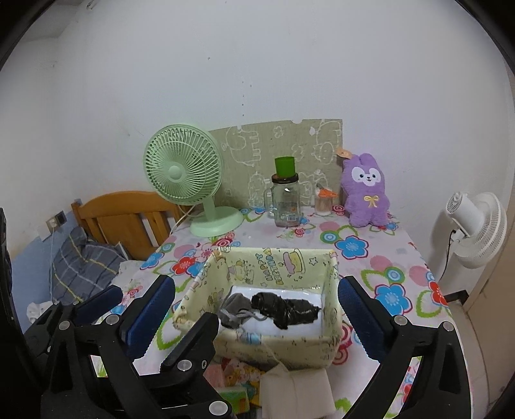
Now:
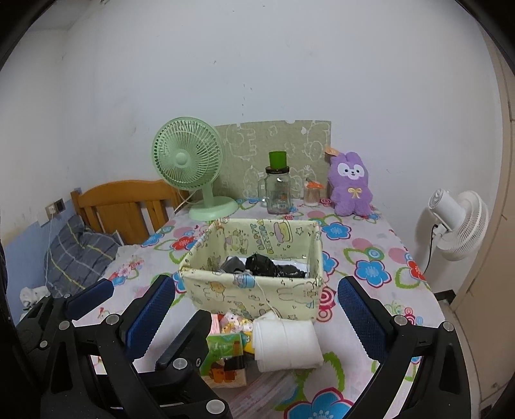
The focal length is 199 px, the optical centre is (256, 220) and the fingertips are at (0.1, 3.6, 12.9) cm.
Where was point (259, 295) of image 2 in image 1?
[267, 350]
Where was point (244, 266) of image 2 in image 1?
[250, 304]
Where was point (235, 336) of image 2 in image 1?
[240, 392]
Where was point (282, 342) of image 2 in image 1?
[291, 399]
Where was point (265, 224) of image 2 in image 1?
[273, 254]
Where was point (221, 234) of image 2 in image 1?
[223, 264]
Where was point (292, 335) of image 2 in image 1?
[303, 390]
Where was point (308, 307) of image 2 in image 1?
[322, 358]
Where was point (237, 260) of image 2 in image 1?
[241, 299]
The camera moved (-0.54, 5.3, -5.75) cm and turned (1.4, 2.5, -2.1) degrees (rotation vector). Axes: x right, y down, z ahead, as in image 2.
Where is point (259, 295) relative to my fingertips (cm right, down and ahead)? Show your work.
Same point in image 1: (267, 350)
Lens distortion: too large to triangulate
Estimated depth ~ 24.0 cm
Right of the camera ~ 0.4 cm
Down from the camera ~ 9.4 cm
From the fingertips = (right, down, depth) - fingertips = (0.4, 9.4, 24.0) - (0.1, 3.6, 12.9) = (0.3, 5.8, 11.1) cm
If I closed now, would that point be between the fingertips? no
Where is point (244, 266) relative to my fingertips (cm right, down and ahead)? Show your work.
Same point in image 1: (250, 304)
Lens distortion: too large to triangulate
Estimated depth ~ 32.9 cm
Right of the camera = (x - centre x) * depth / focal length = (244 - 256) * 32.9 / 199 = -2.0 cm
Down from the camera = (y - centre y) * depth / focal length = (266 - 220) * 32.9 / 199 = 7.6 cm
From the fingertips = (right, down, depth) - fingertips = (-2.0, 7.6, 32.9) - (0.1, 3.6, 12.9) = (-2.1, 4.0, 20.0) cm
If I closed now, would that point be between the fingertips? no
